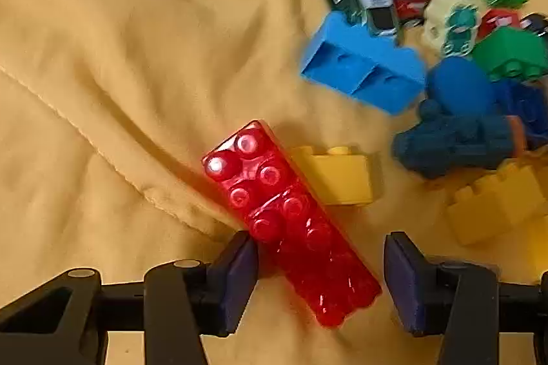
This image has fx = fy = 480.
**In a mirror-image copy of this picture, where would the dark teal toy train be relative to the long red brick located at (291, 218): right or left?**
left

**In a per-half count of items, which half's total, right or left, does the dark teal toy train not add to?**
left

